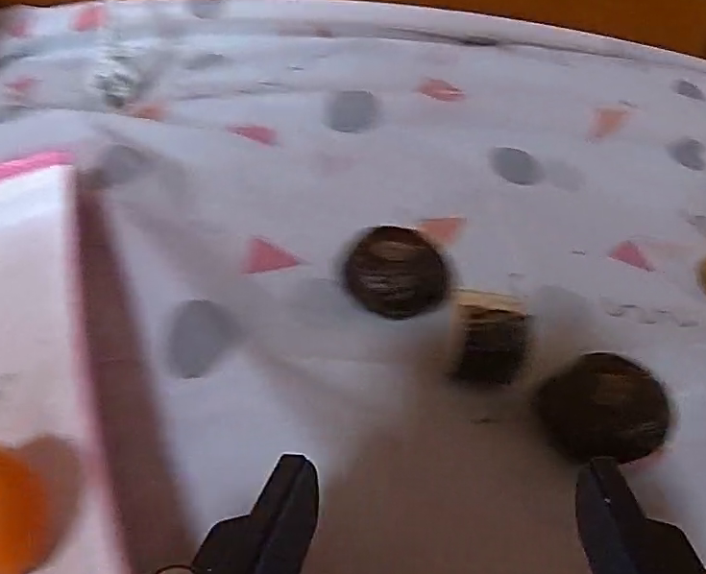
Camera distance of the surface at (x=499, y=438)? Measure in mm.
198
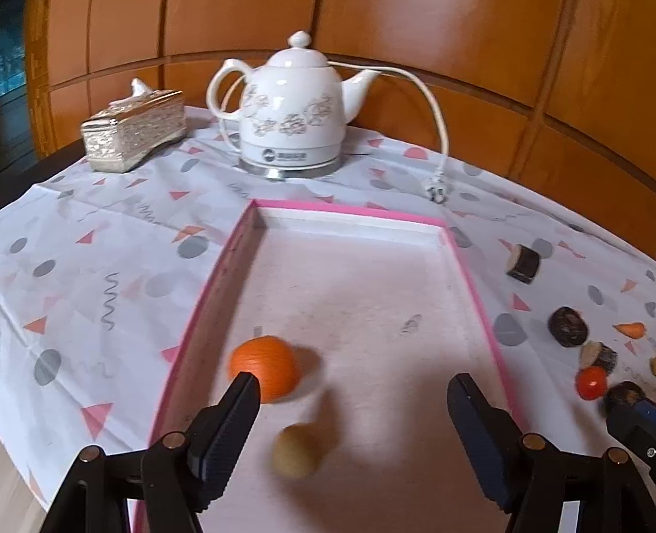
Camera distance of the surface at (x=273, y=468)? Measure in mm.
138
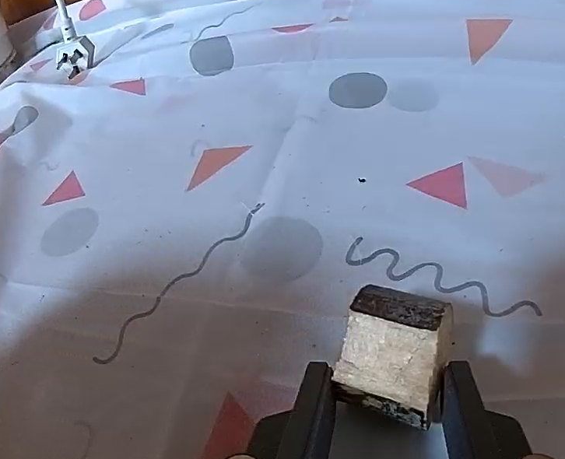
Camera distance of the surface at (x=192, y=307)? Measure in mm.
162
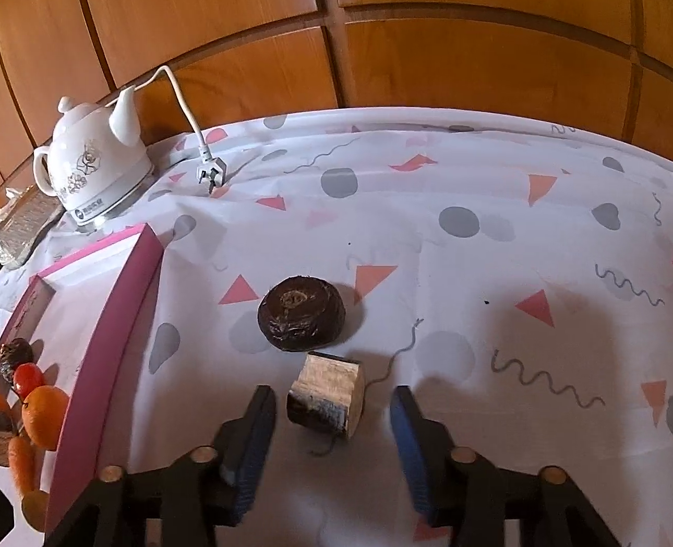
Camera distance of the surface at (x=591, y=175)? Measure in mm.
244
